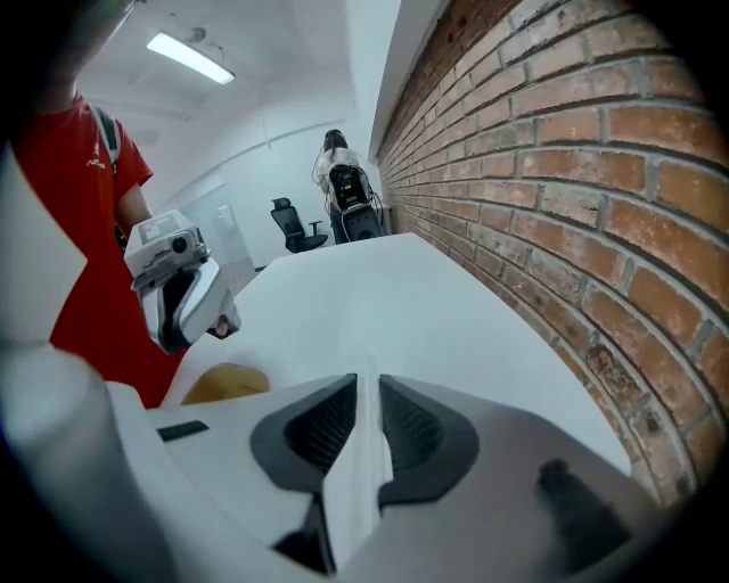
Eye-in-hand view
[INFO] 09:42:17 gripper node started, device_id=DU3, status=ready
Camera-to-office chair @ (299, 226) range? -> 2.56 metres
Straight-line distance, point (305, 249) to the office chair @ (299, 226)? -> 0.44 metres
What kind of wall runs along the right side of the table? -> A brick wall runs along the right side of the table.
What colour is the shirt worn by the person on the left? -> Red
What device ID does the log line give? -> The log line gives the device ID as DU3.
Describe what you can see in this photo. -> A wide-angle view from a gripper looks along a white table beside a brick wall. On the left, a person in red holds a white and black device, and at the far end there is a black office chair next to someone with equipment on their back. A bright ceiling light is on overhead.
